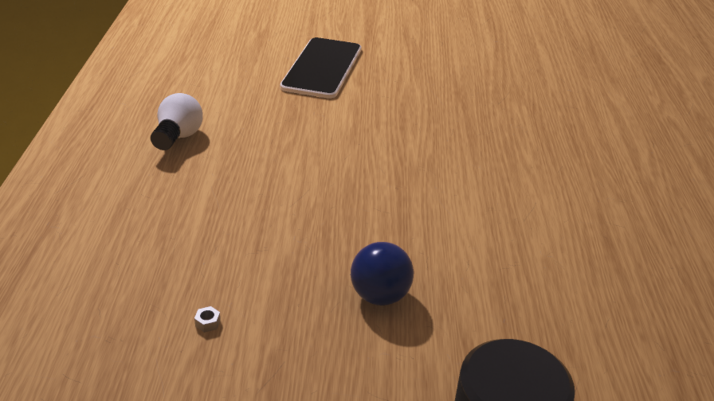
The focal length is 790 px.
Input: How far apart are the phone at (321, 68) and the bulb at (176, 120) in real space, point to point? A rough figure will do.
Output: Roughly 25 cm.
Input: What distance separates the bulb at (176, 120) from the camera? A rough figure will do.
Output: Roughly 88 cm.
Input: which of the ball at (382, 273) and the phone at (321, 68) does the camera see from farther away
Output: The phone.
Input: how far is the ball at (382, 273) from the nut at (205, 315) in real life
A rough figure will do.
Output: Roughly 16 cm.
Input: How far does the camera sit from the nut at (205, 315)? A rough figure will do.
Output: Roughly 69 cm.
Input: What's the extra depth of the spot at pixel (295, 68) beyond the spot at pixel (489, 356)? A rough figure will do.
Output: Roughly 53 cm.
